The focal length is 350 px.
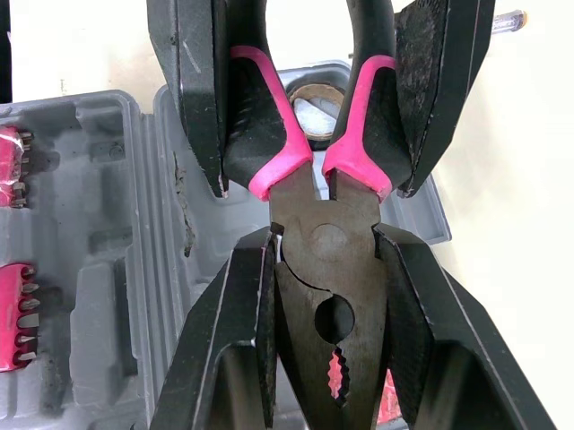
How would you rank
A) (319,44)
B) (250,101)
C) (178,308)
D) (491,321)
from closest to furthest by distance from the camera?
1. (491,321)
2. (250,101)
3. (178,308)
4. (319,44)

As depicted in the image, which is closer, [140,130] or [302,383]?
[302,383]

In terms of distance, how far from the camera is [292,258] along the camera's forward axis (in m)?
0.08

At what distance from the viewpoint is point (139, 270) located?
16.7 cm

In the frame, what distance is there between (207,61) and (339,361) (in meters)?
0.07

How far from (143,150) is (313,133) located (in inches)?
3.56

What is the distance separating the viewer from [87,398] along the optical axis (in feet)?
0.50

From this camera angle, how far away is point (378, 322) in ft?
0.24

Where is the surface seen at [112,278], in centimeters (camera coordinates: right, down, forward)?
(-8.4, 3.0, 16.9)

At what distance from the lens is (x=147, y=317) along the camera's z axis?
16.1 cm

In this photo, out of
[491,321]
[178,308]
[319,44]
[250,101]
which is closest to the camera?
[491,321]

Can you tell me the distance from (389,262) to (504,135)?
0.18 m

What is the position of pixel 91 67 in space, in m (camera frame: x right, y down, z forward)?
(-0.117, -0.089, 0.209)

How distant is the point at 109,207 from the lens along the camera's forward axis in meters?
0.18

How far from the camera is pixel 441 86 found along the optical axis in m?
0.07

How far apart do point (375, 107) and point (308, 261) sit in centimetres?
4.3

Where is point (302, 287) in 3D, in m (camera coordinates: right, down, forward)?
(0.003, 0.015, 0.076)

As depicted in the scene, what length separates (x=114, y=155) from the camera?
7.42 inches

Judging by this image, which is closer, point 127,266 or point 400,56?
point 400,56

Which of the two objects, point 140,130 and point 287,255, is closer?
point 287,255

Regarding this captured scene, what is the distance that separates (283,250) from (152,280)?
4.30 inches

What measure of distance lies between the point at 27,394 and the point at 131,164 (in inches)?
4.46

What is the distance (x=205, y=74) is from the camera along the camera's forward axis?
0.236 ft
